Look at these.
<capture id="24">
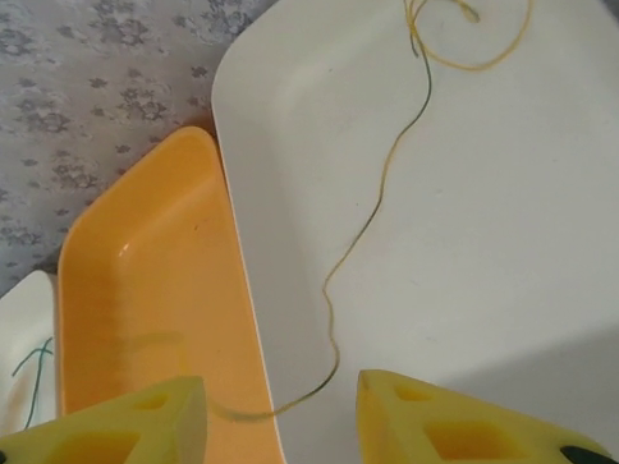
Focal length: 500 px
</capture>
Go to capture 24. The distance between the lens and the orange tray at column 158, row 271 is 51.7 centimetres.
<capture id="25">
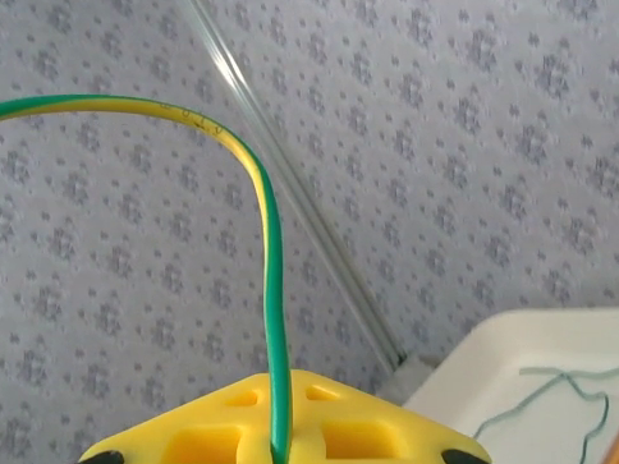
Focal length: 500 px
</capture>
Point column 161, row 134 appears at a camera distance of 82.4 centimetres.
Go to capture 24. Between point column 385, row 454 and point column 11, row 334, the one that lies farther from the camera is point column 11, row 334.
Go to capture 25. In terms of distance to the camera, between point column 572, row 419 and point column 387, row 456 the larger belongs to point column 572, row 419.
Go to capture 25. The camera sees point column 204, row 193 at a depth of 84.9 centimetres.
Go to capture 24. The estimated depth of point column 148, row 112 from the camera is 45.1 centimetres.
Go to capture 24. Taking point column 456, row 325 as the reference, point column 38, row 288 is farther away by 22.6 centimetres.
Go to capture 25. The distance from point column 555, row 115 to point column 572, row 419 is 34.9 centimetres.
